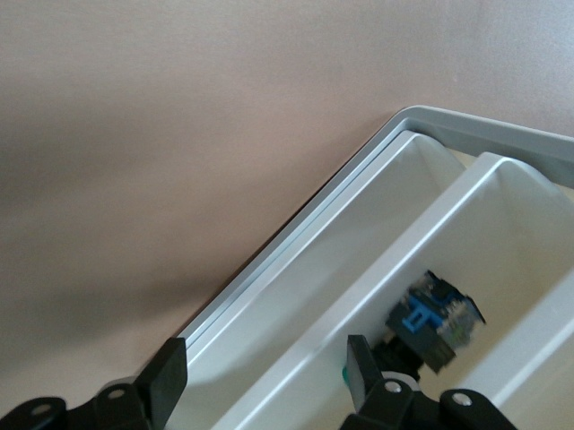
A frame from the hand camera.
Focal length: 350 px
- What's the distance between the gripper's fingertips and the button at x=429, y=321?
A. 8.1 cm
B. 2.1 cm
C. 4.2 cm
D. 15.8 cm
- A. 8.1 cm
